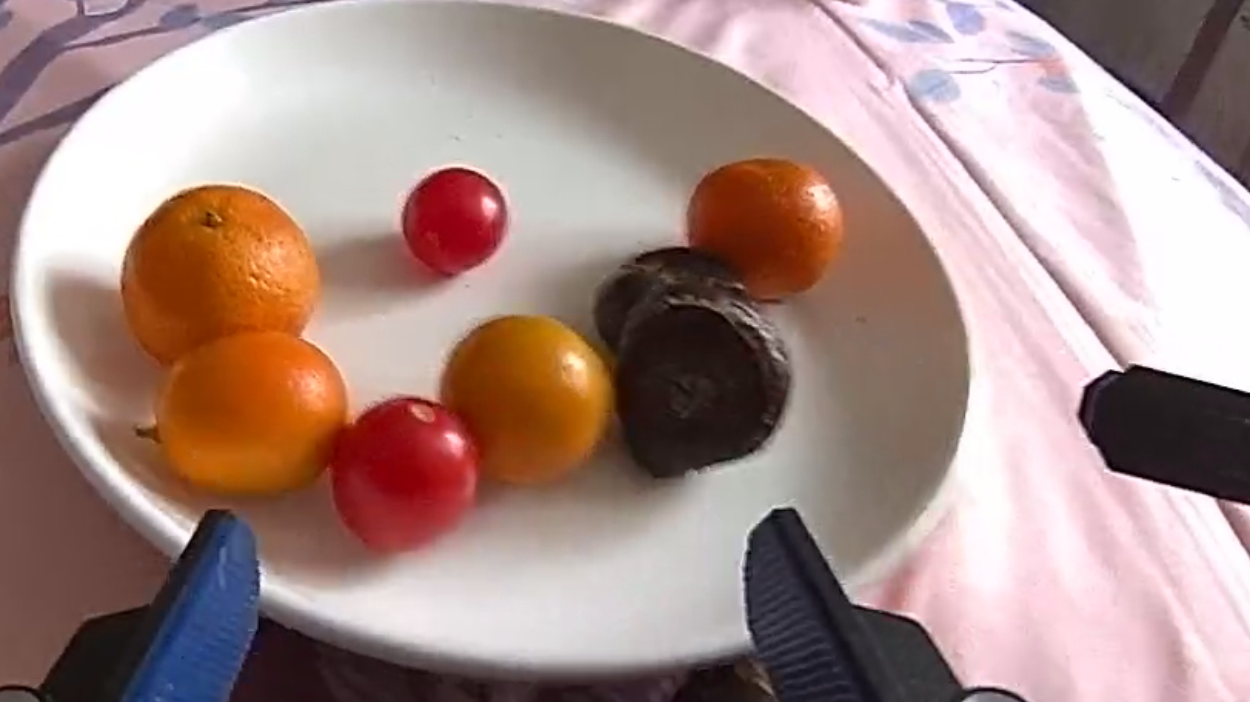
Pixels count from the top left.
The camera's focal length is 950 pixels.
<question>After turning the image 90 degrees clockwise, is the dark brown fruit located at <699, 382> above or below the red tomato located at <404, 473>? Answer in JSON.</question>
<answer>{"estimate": "below"}</answer>
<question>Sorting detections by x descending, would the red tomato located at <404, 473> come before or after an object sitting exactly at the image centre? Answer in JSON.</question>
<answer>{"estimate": "after"}</answer>
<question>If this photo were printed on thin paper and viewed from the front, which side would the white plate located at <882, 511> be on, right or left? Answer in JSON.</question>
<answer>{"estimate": "right"}</answer>
